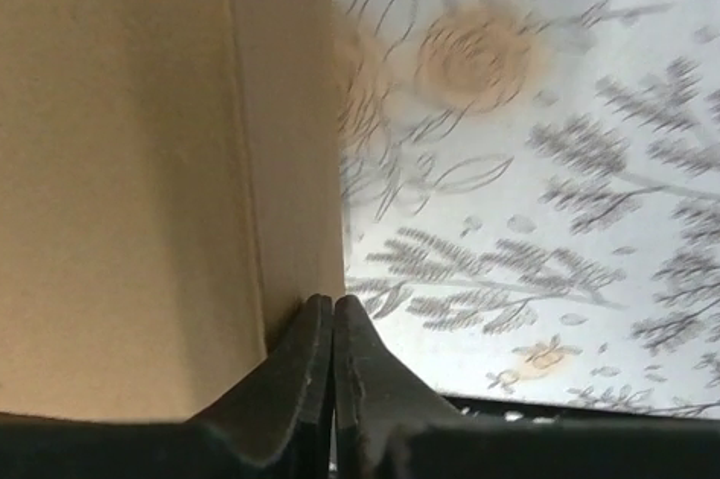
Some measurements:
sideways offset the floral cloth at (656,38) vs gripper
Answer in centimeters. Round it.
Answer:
Roughly 8 cm right.
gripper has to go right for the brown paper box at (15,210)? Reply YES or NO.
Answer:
NO
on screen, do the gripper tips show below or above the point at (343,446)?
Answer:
In the camera image, the gripper tips are above the point at (343,446).
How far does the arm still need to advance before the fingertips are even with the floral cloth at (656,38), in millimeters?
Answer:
Close to 50 mm.
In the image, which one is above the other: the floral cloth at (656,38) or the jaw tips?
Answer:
In the image, the floral cloth at (656,38) is above the jaw tips.
